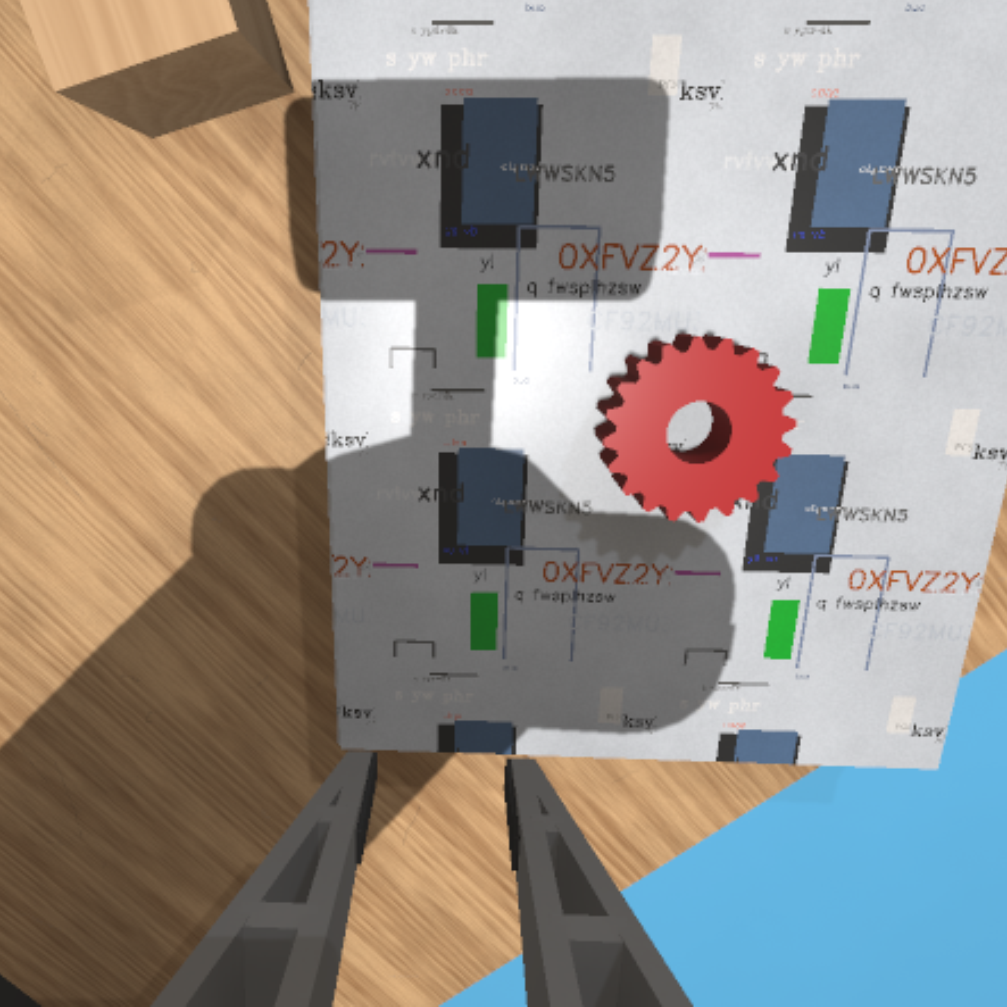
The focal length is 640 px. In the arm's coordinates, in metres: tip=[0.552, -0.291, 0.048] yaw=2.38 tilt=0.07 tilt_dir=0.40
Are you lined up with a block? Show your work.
Block: at (146, 14)
Going straight down, the gripper lands at: (451, 637)
Error right in the picture ≈ -0.059 m
Error up in the picture ≈ 0.127 m
Picture right, in the arm's axes = (cos(yaw), sin(yaw)) = (cos(2.38), sin(2.38)) = (-0.724, 0.690)
Picture up, in the arm's axes = (-sin(yaw), cos(yaw)) = (-0.690, -0.724)
Move = error right · picture right + error up · picture up = -0.059 · (-0.724, 0.690) + 0.127 · (-0.690, -0.724) = (-0.045, -0.133) m
Goal = tip + move = (0.552, -0.291) + (-0.045, -0.133) = (0.507, -0.424) m
Distance to move = √((-0.045)² + (-0.133)²) = 0.140 m
Lined up (within 0.02 m)? 0.140 ≥ 0.02, so no
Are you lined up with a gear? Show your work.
Gear: at (726, 444)
Going straight down, the gripper lands at: (451, 637)
Error right in the picture ≈ 0.054 m
Error up in the picture ≈ 0.055 m
Picture right, in the arm's axes = (cos(yaw), sin(yaw)) = (cos(2.38), sin(2.38)) = (-0.724, 0.690)
Picture up, in the arm's axes = (-sin(yaw), cos(yaw)) = (-0.690, -0.724)
Move = error right · picture right + error up · picture up = 0.054 · (-0.724, 0.690) + 0.055 · (-0.690, -0.724) = (-0.077, -0.003) m
Goal = tip + move = (0.552, -0.291) + (-0.077, -0.003) = (0.475, -0.294) m
Distance to move = √((-0.077)² + (-0.003)²) = 0.077 m
Lined up (within 0.02 m)? 0.077 ≥ 0.02, so no
